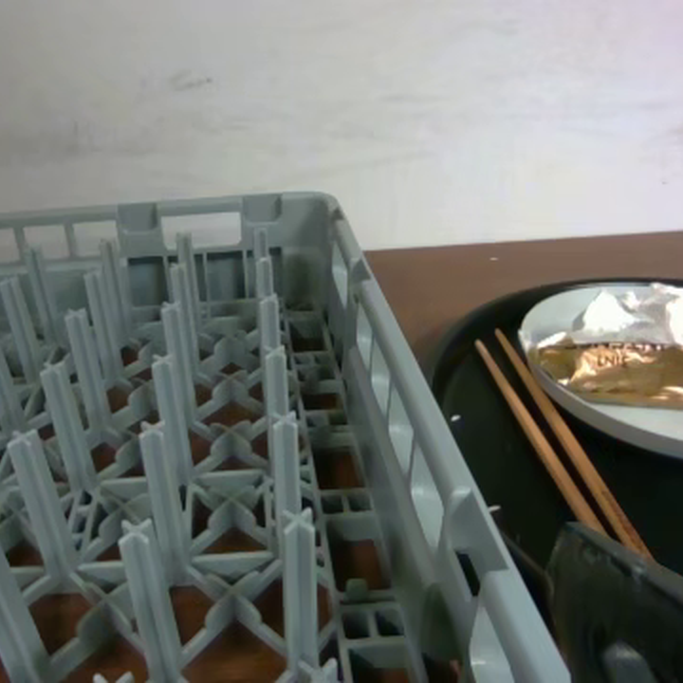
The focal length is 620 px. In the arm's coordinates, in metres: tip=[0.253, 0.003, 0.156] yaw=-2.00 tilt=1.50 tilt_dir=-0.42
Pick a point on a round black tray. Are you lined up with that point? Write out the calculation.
Round black tray: pixel (663, 486)
Spot straight below the gripper: below the image
Offset right in the image ≈ 0.205 m
Offset up in the image ≈ 0.175 m
Image right, in the arm's axes = (cos(yaw), sin(yaw)) = (cos(-2.00), sin(-2.00)) = (-0.416, -0.909)
Image up, in the arm's axes = (-sin(yaw), cos(yaw)) = (0.909, -0.416)
Move = offset right × image right + offset up × image up = 0.205 × (-0.416, -0.909) + 0.175 × (0.909, -0.416) = (0.074, -0.259) m
New position = tip + move = (0.253, 0.003) + (0.074, -0.259) = (0.327, -0.256) m
Length of the move = √(0.074² + (-0.259)²) = 0.269 m
Lined up (within 0.02 m)? 0.269 ≥ 0.02, so no
